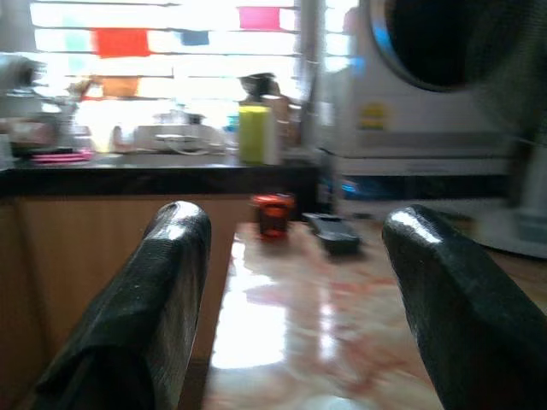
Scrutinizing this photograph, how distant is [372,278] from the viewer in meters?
0.61

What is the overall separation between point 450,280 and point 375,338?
1.394 ft

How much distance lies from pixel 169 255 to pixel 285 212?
2.357 ft

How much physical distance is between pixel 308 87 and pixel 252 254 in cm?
70.8

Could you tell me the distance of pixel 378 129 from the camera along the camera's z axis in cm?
103.6

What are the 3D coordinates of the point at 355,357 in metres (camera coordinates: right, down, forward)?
(0.094, 0.183, 0.418)

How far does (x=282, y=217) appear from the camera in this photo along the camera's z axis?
2.590 feet

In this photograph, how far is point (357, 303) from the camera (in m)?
0.53

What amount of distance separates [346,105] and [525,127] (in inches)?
18.02

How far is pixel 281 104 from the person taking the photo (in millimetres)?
1222

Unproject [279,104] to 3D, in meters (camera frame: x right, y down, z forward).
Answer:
(0.009, -0.351, 1.214)

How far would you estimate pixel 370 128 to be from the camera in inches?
40.80

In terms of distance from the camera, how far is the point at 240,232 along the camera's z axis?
840mm

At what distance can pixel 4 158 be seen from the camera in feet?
4.22

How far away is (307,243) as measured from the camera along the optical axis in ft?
2.53

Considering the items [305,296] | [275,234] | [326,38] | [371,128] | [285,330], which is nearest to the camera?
[285,330]

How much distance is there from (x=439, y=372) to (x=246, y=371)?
1.184 feet

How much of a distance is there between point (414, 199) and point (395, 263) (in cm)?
106.6

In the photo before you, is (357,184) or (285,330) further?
(357,184)

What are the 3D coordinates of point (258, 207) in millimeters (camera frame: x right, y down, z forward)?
(-43, 7, 789)

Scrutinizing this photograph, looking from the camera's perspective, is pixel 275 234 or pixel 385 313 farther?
pixel 275 234

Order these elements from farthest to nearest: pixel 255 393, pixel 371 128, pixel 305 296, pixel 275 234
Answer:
pixel 371 128 → pixel 275 234 → pixel 305 296 → pixel 255 393

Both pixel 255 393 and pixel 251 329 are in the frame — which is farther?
pixel 251 329
